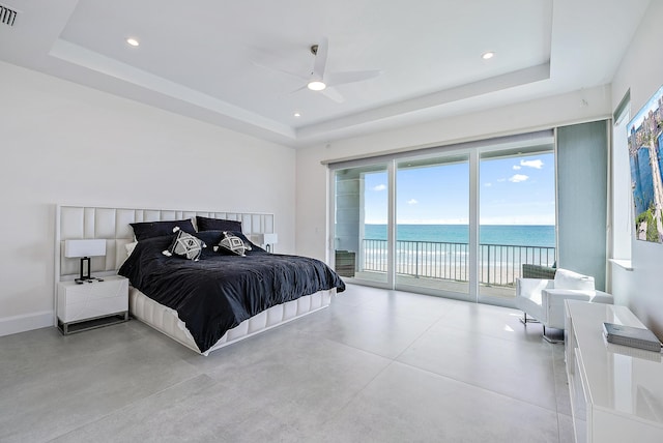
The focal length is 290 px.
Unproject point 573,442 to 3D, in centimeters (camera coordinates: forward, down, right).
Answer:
(160, 120, 131)

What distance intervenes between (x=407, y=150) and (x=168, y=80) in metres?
3.64

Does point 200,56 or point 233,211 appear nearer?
point 200,56

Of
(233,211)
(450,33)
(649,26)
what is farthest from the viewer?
(233,211)

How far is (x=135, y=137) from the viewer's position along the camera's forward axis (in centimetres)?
404

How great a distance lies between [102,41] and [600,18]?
4.49 metres

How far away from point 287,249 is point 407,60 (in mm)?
4311

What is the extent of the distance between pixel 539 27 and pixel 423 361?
320 cm

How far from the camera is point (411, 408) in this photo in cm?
191

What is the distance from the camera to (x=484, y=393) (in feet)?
6.80

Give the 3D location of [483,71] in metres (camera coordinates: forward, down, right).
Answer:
(3.53, -1.79, 1.82)

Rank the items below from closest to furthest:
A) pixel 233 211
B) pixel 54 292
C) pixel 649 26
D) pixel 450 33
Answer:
pixel 649 26, pixel 450 33, pixel 54 292, pixel 233 211

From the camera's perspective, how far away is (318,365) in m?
2.47

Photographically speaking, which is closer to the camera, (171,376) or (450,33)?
(171,376)

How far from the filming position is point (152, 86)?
367cm

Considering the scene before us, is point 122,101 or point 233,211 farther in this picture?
point 233,211

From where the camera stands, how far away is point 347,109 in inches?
187

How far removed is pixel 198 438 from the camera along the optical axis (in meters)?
1.62

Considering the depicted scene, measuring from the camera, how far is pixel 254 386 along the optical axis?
2150 millimetres

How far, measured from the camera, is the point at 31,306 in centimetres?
324

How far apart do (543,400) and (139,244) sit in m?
4.22

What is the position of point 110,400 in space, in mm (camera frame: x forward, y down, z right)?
(1956, 1186, -1468)

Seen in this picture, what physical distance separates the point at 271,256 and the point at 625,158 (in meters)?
4.25
